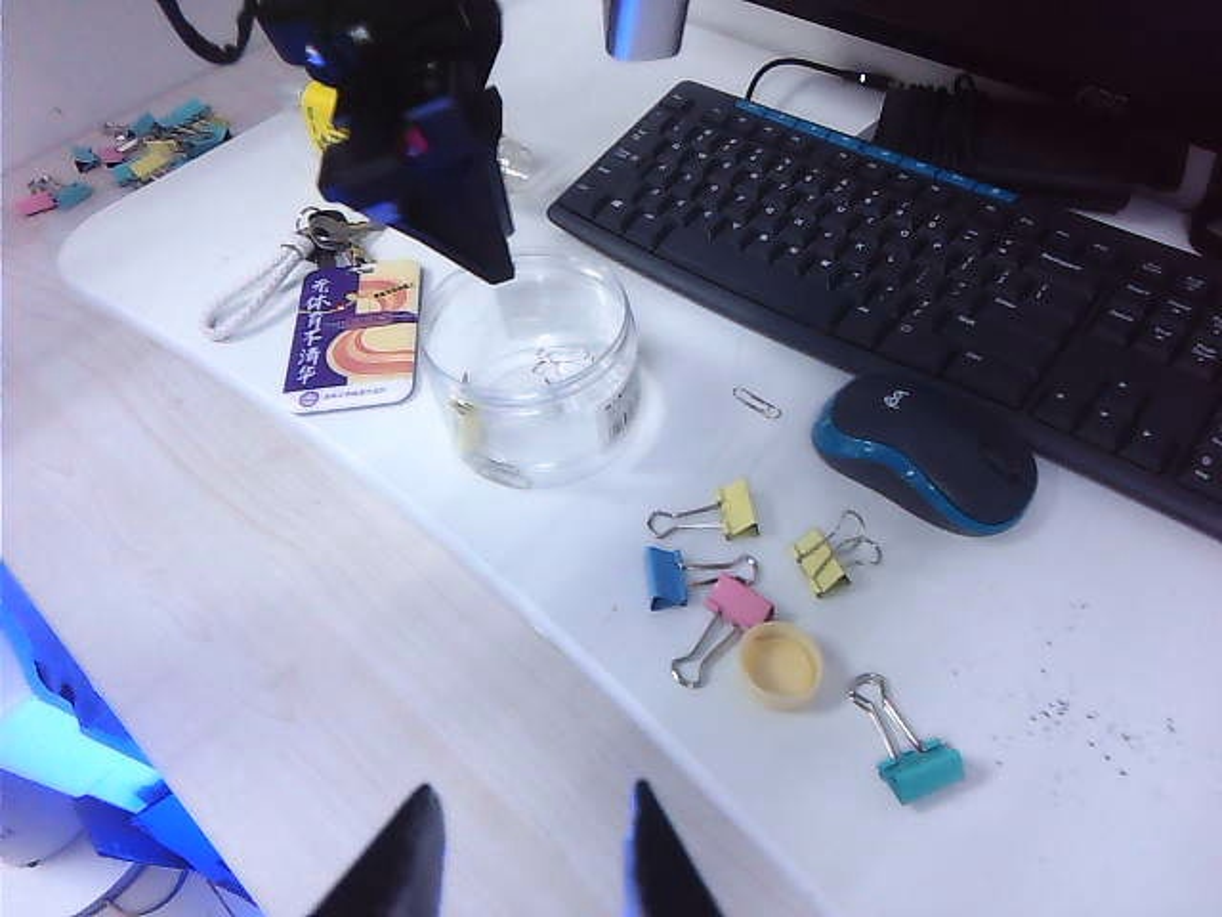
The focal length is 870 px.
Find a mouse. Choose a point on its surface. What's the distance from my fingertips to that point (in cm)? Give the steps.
Where the fingertips would meet: pixel (541, 793), depth ≈ 9.6 cm
Mouse: pixel (905, 438), depth ≈ 37.2 cm
Forward = object depth - fingertip depth = 37.2 - 9.6 = 27.6 cm
Right of the fingertips ≈ 13.0 cm
Down from the fingertips ≈ -4.5 cm
Total distance = sqrt(forward^2 + right^2 + down^2) = sqrt(27.6^2 + 13.0^2 + (-4.5)^2) = 30.8 cm
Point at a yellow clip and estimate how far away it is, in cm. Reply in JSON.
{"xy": [816, 553], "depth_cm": 37.1}
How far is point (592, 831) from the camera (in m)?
0.371
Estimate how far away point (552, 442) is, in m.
0.429
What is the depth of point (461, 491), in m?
0.418
